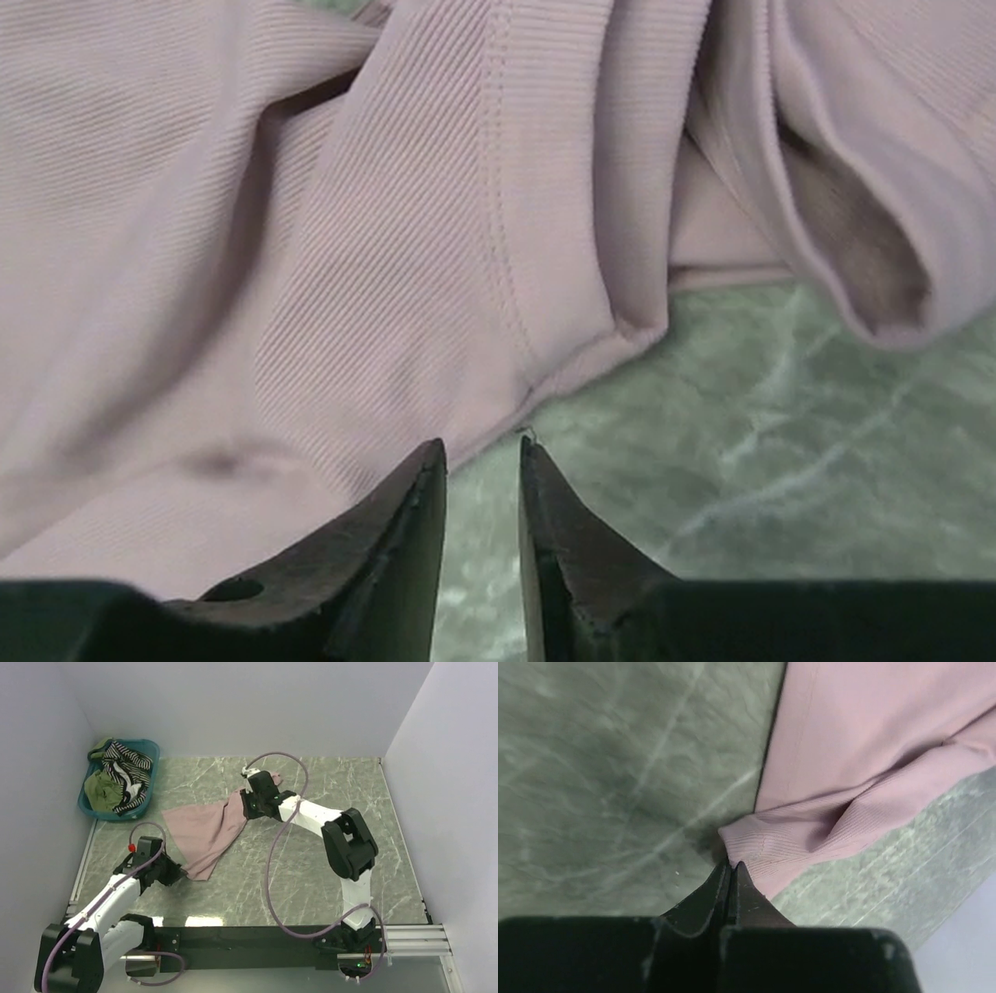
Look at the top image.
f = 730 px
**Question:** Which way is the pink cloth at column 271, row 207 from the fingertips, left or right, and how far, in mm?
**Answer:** Around 61 mm left.

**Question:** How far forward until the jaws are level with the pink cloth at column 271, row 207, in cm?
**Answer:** 8.2 cm from the fingertips.

